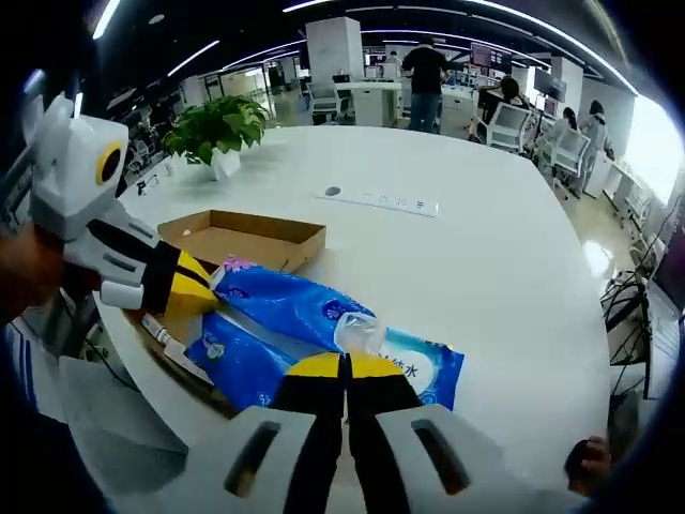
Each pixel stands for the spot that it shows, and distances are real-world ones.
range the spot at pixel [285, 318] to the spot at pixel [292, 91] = 614 cm
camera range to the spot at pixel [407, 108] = 241 cm
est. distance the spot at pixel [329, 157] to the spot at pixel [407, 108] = 249 cm
